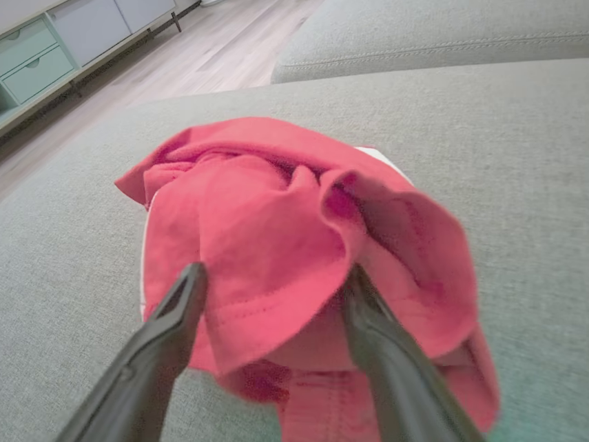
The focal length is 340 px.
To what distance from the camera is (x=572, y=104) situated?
0.766ft

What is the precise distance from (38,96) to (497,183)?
7.752 feet

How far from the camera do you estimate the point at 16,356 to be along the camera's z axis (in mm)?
213

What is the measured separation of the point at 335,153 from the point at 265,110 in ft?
0.84

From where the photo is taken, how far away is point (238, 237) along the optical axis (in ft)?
0.33

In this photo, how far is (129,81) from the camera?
211.8 cm

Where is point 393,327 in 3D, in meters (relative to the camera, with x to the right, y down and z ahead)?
(0.023, 0.025, 0.081)

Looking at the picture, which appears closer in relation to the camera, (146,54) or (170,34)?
(146,54)

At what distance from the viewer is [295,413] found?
107mm

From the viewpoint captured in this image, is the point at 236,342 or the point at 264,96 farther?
the point at 264,96

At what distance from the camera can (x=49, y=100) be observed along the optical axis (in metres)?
2.10

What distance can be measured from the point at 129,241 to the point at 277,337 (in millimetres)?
208

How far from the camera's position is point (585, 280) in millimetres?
146

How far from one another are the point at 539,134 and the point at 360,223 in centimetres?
17.9

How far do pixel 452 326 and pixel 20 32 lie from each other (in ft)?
8.04

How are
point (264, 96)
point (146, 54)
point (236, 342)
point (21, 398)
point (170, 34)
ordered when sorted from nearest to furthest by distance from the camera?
point (236, 342) → point (21, 398) → point (264, 96) → point (146, 54) → point (170, 34)

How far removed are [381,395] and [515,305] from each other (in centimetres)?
10.5

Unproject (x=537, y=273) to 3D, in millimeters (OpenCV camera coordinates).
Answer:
(106, 23, 154)

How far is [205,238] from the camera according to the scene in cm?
10.6

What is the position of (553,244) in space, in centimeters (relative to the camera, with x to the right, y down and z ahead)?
(11.8, 1.1, 16.1)

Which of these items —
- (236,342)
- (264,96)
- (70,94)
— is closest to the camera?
(236,342)

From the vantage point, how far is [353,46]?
527 millimetres

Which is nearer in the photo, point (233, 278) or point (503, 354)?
point (233, 278)
